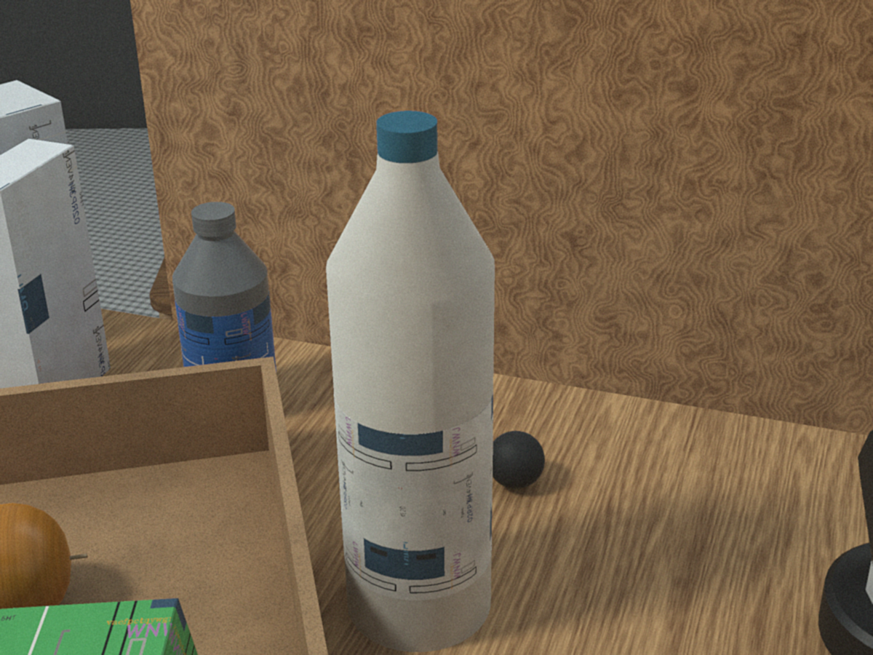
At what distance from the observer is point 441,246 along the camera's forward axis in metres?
0.634

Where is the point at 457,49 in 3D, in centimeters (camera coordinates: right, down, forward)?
(1.9, -25.2, 116.2)

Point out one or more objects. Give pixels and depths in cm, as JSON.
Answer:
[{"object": "ball", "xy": [517, 459], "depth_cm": 85.7}, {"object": "bottle", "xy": [221, 293], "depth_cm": 88.9}]

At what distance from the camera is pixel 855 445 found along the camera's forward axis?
0.921m

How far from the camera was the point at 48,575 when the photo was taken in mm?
736

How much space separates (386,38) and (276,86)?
0.130 metres

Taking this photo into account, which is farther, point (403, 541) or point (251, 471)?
point (251, 471)

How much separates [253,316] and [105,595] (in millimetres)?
224

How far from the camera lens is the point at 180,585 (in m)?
0.796

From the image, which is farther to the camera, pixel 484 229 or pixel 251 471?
pixel 484 229

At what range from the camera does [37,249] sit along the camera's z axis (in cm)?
90.7

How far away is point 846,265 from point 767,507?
0.363m

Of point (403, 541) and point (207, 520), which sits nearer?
point (403, 541)

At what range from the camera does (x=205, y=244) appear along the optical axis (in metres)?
0.891

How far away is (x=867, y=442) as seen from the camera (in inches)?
28.97

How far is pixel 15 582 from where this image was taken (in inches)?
28.51

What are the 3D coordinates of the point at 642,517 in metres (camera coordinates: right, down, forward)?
(0.137, 0.126, 0.853)

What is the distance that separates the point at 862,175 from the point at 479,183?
13.67 inches
